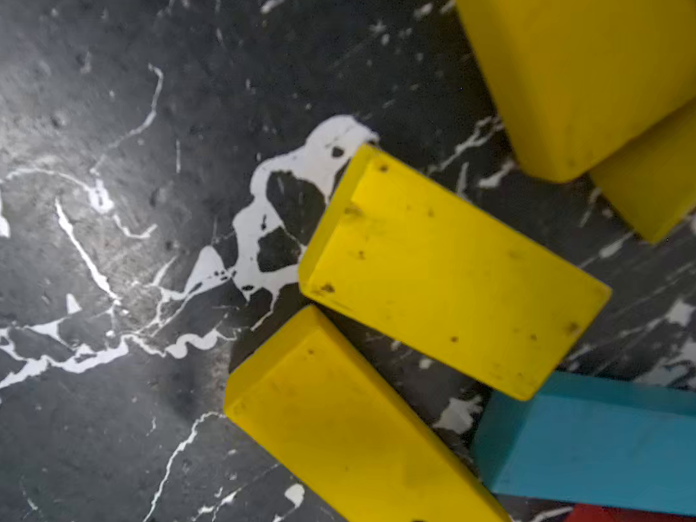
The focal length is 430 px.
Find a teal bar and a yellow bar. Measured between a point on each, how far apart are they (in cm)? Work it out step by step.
Teal bar: at (655, 442), depth ≈ 10.8 cm
Yellow bar: at (354, 437), depth ≈ 10.3 cm
Difference across the image ≈ 7.6 cm
Depth difference = 10.8 − 10.3 = 0.5 cm
Straight-line distance = √(difference across the image² + depth difference²) = √(7.6² + 0.5²) = 7.6 cm
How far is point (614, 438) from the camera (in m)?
0.107
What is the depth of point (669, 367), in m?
0.118
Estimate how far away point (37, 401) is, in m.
0.113
